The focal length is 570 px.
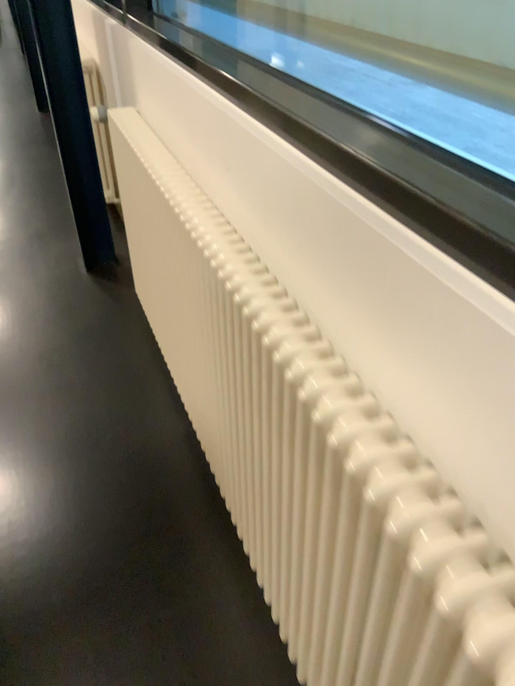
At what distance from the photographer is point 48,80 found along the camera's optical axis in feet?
7.62

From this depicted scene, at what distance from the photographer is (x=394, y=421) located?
0.78 meters

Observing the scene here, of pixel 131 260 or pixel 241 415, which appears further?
pixel 131 260

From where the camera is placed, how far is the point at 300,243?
0.96 meters

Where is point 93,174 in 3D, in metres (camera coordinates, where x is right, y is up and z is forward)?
(-0.75, 0.75, 2.66)

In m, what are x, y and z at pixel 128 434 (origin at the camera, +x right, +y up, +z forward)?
(-0.43, -0.33, 1.91)

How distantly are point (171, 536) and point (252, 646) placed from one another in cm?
38

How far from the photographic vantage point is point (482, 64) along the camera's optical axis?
14.2ft

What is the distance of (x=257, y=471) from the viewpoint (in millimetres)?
1133

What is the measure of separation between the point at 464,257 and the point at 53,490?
4.93 ft

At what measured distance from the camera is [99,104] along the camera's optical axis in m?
2.88

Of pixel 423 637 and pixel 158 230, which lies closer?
pixel 423 637

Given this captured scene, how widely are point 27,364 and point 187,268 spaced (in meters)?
1.23

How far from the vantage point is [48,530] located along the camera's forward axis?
5.30ft

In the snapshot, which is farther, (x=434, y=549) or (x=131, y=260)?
(x=131, y=260)

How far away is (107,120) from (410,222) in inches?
66.0

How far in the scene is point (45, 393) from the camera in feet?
6.83

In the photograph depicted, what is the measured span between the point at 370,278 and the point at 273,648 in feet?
3.23

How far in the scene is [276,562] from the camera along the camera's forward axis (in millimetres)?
1136

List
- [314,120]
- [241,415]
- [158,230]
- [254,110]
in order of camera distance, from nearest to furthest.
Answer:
1. [314,120]
2. [254,110]
3. [241,415]
4. [158,230]

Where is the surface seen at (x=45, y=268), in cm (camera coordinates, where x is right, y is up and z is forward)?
(-106, 34, 289)

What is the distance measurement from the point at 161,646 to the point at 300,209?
1062 mm

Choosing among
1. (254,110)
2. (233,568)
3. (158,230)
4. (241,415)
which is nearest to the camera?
(254,110)
